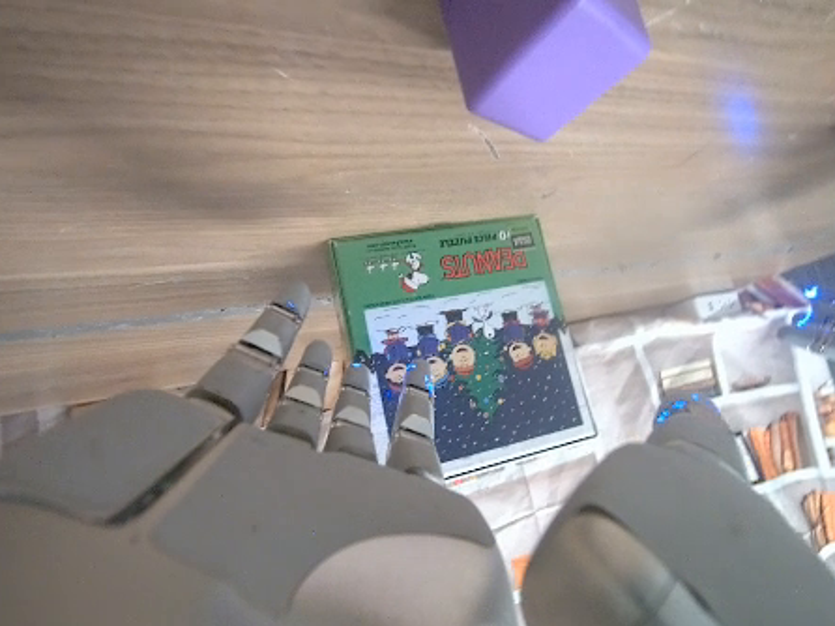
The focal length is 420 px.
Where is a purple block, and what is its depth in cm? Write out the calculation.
Position in the image: (545, 53)
Opposite edges: (457, 70), (629, 70)
Size in pixels = 629 - 457 = 172 px
True size ≈ 5.0 cm
Distance = focal length · true size / size in pixels = 420 · 5.0 / 172 = 12.2 cm
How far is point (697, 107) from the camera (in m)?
0.227
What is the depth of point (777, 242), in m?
0.569
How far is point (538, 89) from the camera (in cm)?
12.3
